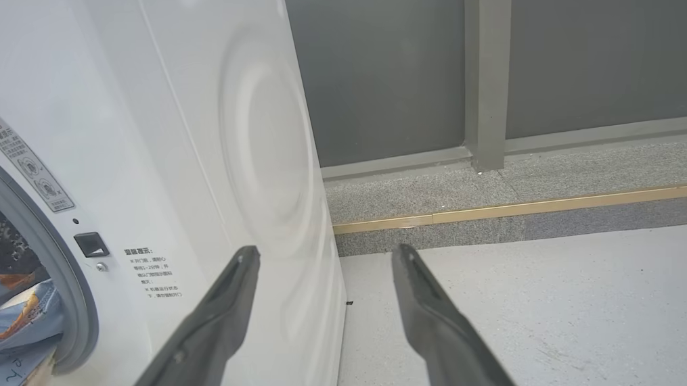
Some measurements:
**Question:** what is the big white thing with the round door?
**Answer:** it's a front-loading washing machine.

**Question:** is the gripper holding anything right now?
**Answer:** no, it's empty

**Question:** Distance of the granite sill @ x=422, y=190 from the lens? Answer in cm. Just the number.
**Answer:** 110.6

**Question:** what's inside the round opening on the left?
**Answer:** some clothes or fabric

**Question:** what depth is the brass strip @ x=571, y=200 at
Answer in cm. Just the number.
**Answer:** 92.0

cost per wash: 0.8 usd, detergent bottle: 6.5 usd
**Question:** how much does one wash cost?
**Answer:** 0.8 usd

